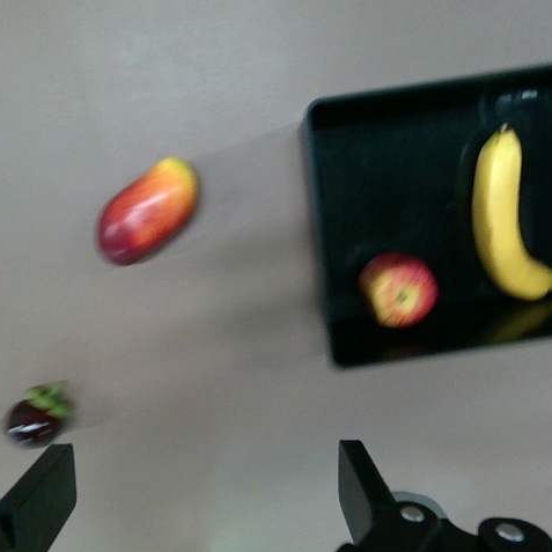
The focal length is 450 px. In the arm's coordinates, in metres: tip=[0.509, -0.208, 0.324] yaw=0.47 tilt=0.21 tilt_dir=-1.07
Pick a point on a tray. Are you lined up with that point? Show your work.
Tray: pixel (384, 174)
Where the gripper would land: (224, 248)
Error right in the image ≈ 0.169 m
Error up in the image ≈ 0.075 m
Image right, in the arm's axes = (cos(yaw), sin(yaw)) = (cos(0.47), sin(0.47)) = (0.892, 0.453)
Image up, in the arm's axes = (-sin(yaw), cos(yaw)) = (-0.453, 0.892)
Move = error right × image right + error up × image up = 0.169 × (0.892, 0.453) + 0.075 × (-0.453, 0.892) = (0.117, 0.143) m
Target = tip + move = (0.509, -0.208) + (0.117, 0.143) = (0.626, -0.065) m
Distance to move = √(0.117² + 0.143²) = 0.185 m
Lined up (within 0.02 m)? 0.185 ≥ 0.02, so no
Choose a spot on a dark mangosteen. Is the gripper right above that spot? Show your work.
Dark mangosteen: pixel (36, 417)
Where the gripper would land: (224, 248)
Error right in the image ≈ -0.210 m
Error up in the image ≈ -0.171 m
Image right, in the arm's axes = (cos(yaw), sin(yaw)) = (cos(0.47), sin(0.47)) = (0.892, 0.453)
Image up, in the arm's axes = (-sin(yaw), cos(yaw)) = (-0.453, 0.892)
Move = error right × image right + error up × image up = -0.210 × (0.892, 0.453) + (-0.171) × (-0.453, 0.892) = (-0.110, -0.248) m
Target = tip + move = (0.509, -0.208) + (-0.110, -0.248) = (0.399, -0.456) m
Distance to move = √((-0.110)² + (-0.248)²) = 0.271 m
Lined up (within 0.02 m)? 0.271 ≥ 0.02, so no
